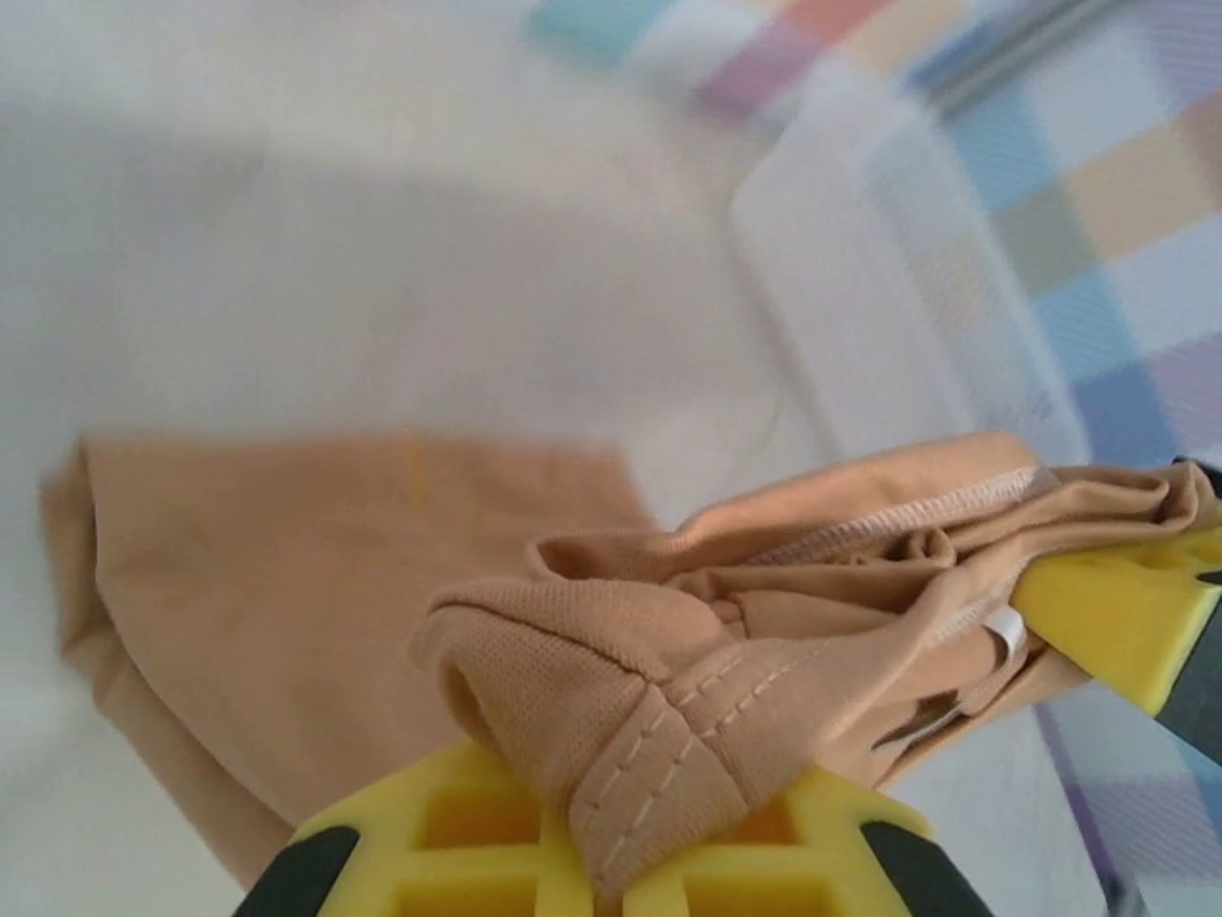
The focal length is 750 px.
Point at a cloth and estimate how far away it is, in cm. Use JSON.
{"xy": [243, 583], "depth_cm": 24.0}
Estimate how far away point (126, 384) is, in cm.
23.7
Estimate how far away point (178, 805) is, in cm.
21.0
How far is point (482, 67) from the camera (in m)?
0.413
